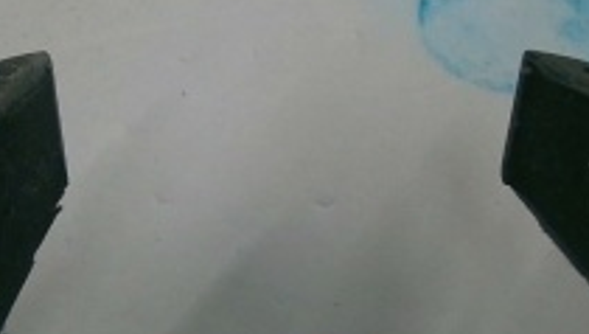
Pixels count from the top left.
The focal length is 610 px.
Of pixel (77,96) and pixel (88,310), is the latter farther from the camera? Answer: No.
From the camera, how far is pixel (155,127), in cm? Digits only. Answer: 14.6
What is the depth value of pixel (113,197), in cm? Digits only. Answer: 13.8
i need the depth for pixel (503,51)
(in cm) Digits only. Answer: 14.8
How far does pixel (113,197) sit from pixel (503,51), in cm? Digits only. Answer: 9.8
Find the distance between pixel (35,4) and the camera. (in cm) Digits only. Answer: 17.1
